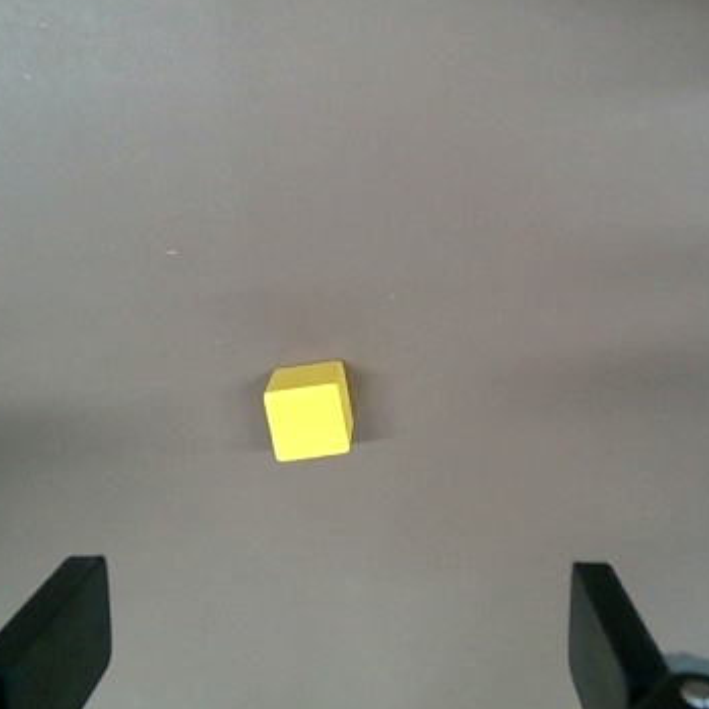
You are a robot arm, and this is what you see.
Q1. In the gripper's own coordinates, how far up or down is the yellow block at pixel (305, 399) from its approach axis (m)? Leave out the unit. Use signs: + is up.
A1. -0.044

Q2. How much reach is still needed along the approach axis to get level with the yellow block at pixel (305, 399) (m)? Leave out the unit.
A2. 0.331

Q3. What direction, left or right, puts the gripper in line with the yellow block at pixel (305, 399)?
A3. left

